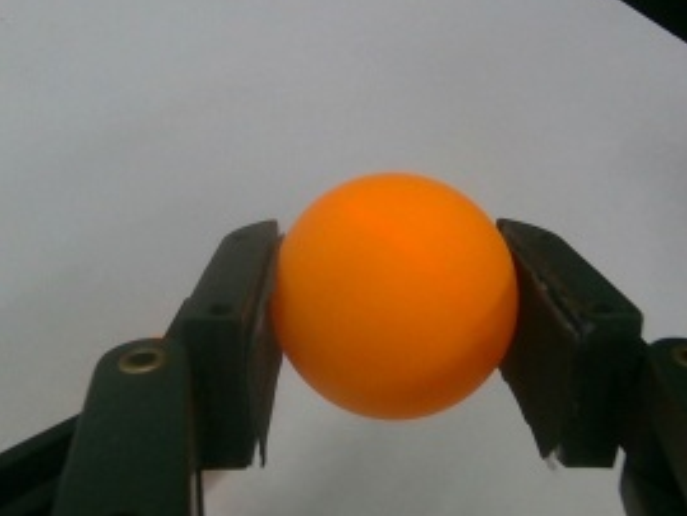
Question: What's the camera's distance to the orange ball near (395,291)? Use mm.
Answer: It's 68 mm away.

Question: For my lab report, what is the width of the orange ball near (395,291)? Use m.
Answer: roughly 0.034 m

